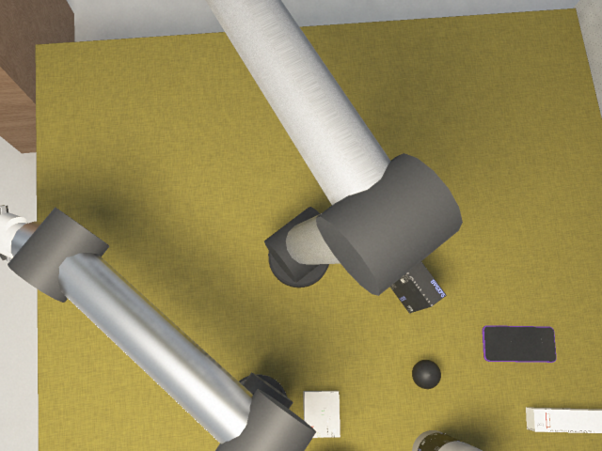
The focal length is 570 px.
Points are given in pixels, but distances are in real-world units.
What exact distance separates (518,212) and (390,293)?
347mm

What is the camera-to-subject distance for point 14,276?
1862mm

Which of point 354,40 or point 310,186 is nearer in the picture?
point 310,186

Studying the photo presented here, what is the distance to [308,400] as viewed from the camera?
1.14 meters

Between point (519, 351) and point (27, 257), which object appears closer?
point (27, 257)

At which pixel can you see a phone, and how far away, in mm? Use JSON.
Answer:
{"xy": [518, 344], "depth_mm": 1209}

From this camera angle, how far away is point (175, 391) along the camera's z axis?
2.432 ft

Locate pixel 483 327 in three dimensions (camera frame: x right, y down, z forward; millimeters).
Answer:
(387, 217, 1219)

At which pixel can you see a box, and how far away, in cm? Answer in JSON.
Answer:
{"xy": [418, 289], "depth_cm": 106.1}

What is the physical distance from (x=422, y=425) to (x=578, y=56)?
0.94m

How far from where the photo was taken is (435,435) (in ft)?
3.62

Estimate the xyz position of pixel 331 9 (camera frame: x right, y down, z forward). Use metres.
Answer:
(0.114, -0.806, 2.138)

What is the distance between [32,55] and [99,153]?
0.58 m

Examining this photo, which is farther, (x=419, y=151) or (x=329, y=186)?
(x=419, y=151)

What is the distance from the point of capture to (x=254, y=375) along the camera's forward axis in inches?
40.95

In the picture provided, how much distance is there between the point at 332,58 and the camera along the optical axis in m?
1.34

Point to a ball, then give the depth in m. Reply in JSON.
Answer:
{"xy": [426, 374], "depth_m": 1.137}

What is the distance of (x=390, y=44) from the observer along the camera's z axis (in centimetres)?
135.9

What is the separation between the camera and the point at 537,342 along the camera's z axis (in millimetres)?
1212

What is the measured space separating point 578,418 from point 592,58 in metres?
0.83
